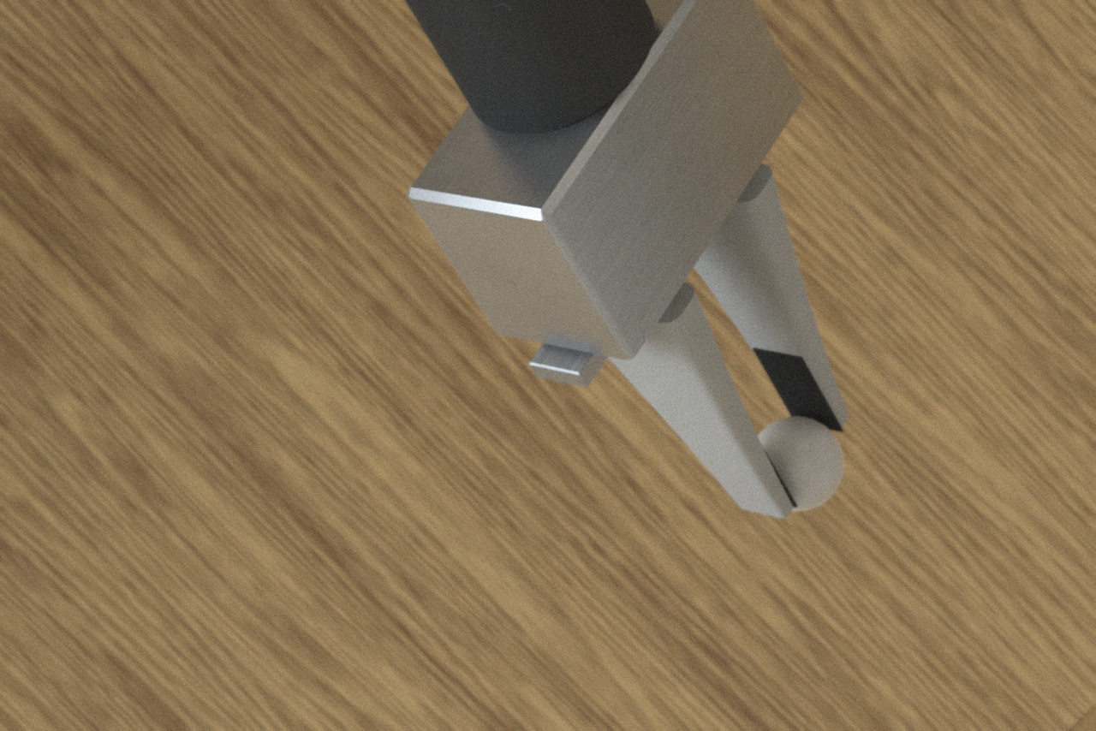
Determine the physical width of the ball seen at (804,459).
19 millimetres
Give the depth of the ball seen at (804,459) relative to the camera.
877 millimetres
